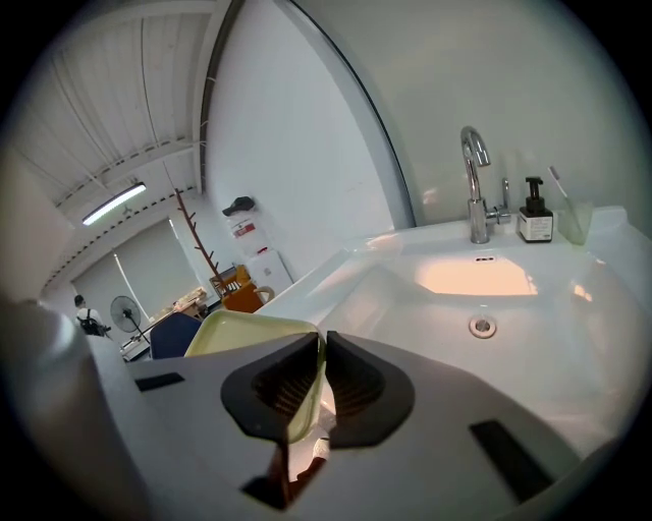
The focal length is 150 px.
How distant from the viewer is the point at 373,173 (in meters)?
0.475

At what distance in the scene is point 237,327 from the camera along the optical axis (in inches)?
5.13

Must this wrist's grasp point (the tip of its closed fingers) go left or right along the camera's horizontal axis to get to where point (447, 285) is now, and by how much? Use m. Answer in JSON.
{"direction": "right", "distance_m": 0.335}

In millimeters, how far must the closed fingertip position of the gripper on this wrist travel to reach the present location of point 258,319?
61

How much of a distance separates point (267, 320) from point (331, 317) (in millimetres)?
228

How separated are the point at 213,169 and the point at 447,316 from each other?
291.1 cm

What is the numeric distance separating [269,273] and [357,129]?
1219 mm

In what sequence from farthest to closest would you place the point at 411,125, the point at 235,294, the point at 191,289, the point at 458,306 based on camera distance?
the point at 191,289, the point at 235,294, the point at 411,125, the point at 458,306

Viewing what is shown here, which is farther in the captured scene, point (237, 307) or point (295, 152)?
point (237, 307)

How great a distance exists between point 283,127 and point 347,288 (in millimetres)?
819

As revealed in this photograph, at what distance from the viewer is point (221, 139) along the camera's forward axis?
120.3 centimetres

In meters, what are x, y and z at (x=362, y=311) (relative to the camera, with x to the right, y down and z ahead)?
(0.093, 0.137, 0.370)

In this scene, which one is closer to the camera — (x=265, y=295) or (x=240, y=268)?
(x=265, y=295)

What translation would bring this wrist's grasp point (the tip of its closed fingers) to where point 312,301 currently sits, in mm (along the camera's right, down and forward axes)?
(-30, 70, 311)

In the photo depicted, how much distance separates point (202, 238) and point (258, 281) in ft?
10.283

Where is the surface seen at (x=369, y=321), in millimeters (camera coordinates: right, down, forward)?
(115, 166, 377)

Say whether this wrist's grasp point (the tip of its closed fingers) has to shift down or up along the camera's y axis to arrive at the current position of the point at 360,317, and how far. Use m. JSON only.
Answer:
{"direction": "down", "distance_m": 0.098}

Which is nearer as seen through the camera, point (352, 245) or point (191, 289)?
point (352, 245)

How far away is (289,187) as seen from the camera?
0.825 meters

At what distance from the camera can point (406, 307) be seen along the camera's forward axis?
0.386 meters

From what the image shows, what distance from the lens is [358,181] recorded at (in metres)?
0.532

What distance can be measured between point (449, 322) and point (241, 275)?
2.864 meters

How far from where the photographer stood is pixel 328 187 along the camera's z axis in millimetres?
639

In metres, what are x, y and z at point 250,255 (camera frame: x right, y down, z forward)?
(-0.691, -0.017, 1.325)

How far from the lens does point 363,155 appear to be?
1.519ft

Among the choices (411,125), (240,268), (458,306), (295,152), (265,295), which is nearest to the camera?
(458,306)

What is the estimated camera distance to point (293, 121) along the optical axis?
1.861 feet
